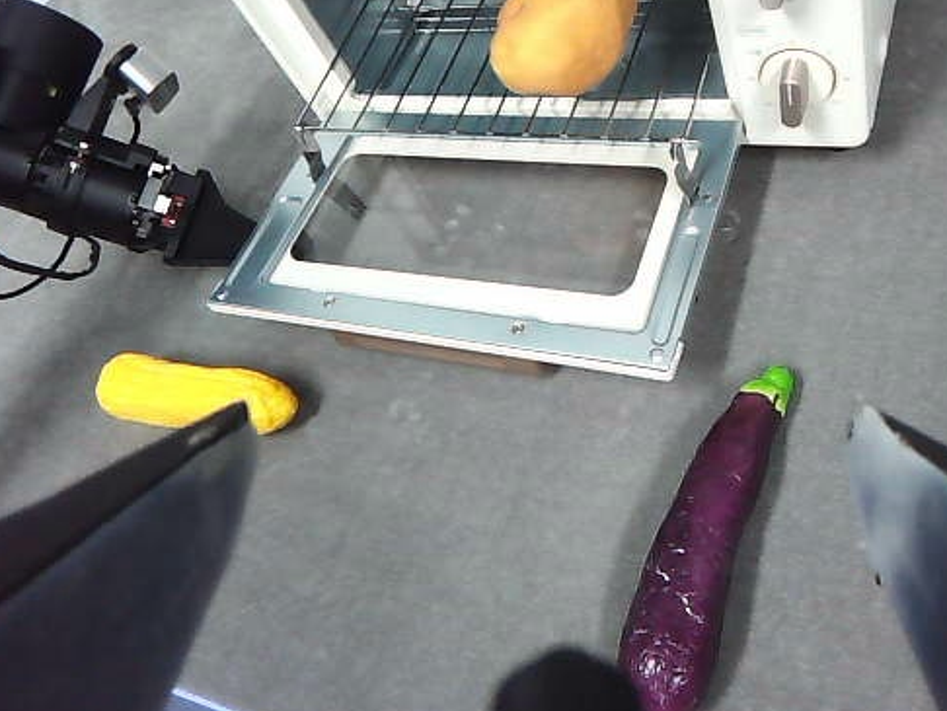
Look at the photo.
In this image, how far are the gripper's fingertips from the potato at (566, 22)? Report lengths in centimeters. 33.8 cm
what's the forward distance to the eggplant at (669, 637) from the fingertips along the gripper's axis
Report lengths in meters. 0.150 m
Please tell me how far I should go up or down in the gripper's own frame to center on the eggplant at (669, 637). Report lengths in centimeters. down by 19.1 cm
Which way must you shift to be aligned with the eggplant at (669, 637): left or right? right
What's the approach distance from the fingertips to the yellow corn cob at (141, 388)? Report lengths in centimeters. 33.4 cm
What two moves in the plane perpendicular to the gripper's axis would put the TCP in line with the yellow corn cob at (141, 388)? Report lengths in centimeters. left by 23.8 cm, down by 18.5 cm
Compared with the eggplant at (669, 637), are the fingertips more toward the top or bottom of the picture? top
